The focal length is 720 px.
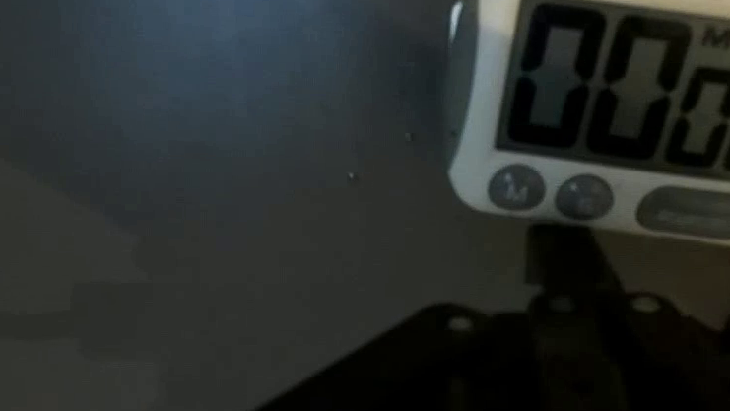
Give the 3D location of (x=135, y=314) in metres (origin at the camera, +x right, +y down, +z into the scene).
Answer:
(-0.067, 0.032, 0.219)

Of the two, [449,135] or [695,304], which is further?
[695,304]

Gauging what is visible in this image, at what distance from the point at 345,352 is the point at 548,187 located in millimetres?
88

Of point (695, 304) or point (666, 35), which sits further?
point (695, 304)

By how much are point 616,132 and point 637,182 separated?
1.3cm

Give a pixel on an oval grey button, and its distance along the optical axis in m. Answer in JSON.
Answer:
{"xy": [696, 213], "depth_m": 0.154}

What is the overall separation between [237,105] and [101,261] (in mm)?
65

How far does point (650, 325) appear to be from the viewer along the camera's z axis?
11.7 centimetres

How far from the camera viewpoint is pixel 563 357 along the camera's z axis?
102 millimetres

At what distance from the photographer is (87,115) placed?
193mm

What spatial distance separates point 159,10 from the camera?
0.18 m

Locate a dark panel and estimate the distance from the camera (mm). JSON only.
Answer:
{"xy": [233, 167], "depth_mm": 193}

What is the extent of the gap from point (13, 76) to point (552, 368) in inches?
6.19

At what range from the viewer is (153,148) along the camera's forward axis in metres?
0.20

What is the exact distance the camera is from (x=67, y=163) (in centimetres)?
20.0

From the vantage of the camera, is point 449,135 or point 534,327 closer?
point 534,327

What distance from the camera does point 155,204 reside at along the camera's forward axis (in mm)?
202

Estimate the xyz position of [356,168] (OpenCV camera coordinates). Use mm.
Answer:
(-2, -10, 189)

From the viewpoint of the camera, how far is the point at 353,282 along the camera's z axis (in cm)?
20.4
